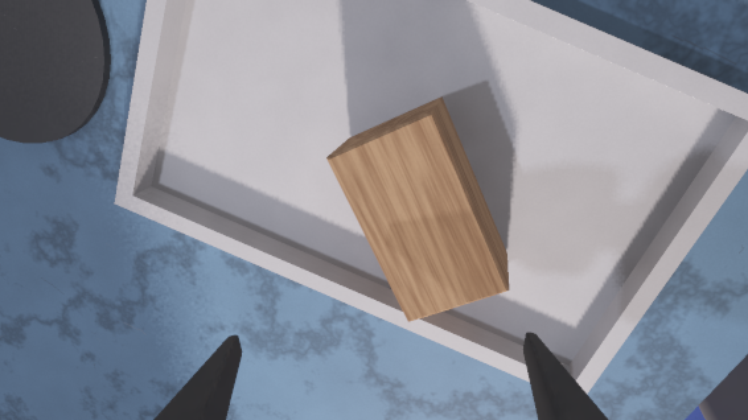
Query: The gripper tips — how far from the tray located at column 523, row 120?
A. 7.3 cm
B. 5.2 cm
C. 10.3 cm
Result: C. 10.3 cm
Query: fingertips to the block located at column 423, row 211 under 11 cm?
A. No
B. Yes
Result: B. Yes
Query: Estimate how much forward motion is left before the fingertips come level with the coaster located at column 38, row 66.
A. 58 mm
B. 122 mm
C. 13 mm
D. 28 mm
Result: B. 122 mm
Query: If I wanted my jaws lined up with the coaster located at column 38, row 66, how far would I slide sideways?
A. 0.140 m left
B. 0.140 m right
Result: A. 0.140 m left
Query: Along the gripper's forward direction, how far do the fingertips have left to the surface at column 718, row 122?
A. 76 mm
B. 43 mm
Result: A. 76 mm
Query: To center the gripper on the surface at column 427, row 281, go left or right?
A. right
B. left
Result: A. right
